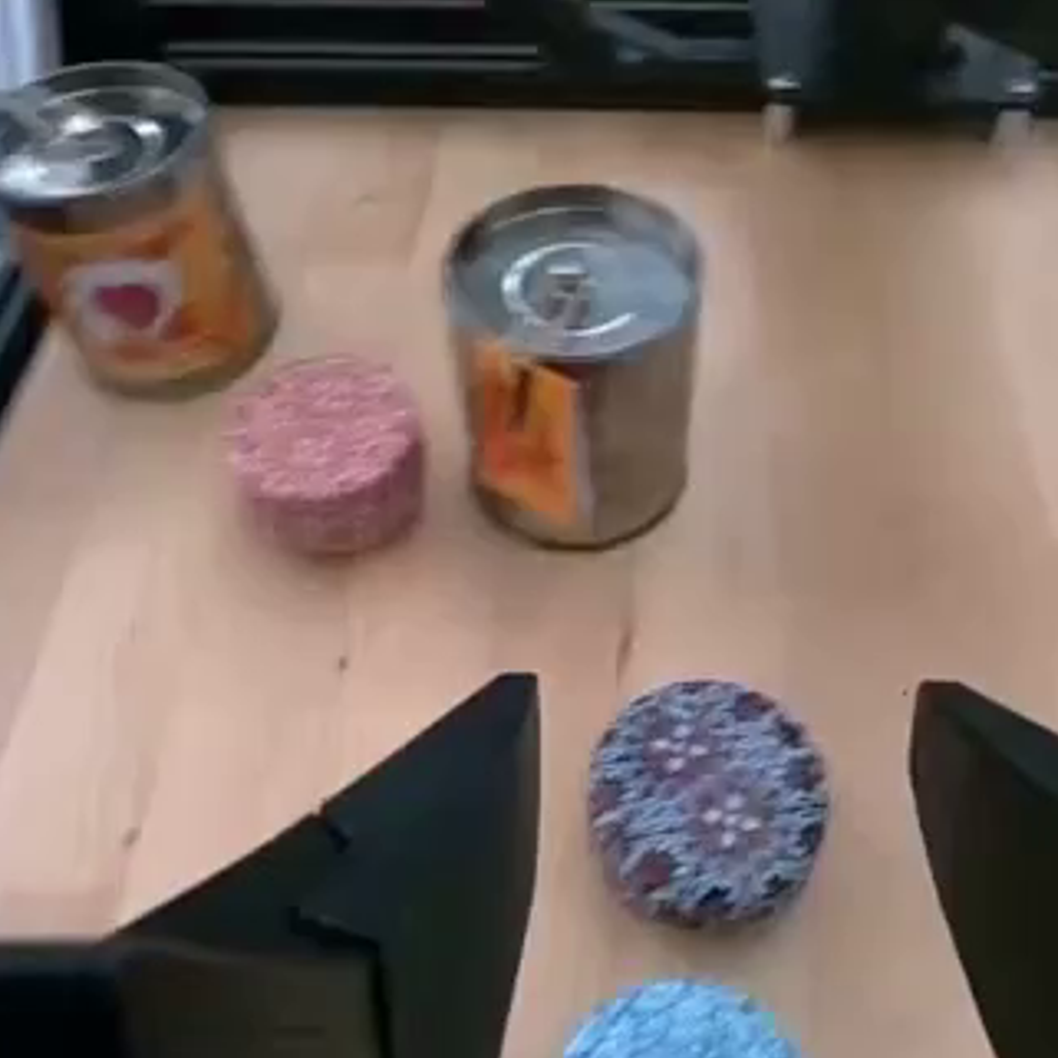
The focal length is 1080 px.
Wider than 3.8 cm? I mean the purple-speckled holder at (713, 802). (Y/N) Y
will need to grip the pink patterned holder at (324, 430), how wide is it
Give it in cm. It's about 5.8 cm across.
At what distance from the camera does the pink patterned holder at (324, 430) appear, in cm? Depth: 33.7 cm.
Checking: how far is the pink patterned holder at (324, 430) from the purple-speckled holder at (713, 802), in cm? It comes to 16.9 cm.
Give me the range from the camera to the purple-speckled holder at (713, 802). Give it in cm. That's 26.8 cm.
